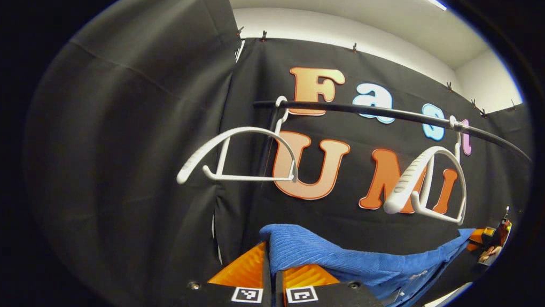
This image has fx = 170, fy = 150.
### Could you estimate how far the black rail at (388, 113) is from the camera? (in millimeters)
238 mm

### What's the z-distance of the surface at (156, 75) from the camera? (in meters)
0.349 m

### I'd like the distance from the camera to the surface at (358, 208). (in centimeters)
68.5 cm

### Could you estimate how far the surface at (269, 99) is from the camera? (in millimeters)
833 mm

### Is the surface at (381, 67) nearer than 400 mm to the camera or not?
nope

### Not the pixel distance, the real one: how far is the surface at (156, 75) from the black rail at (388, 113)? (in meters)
0.560 m

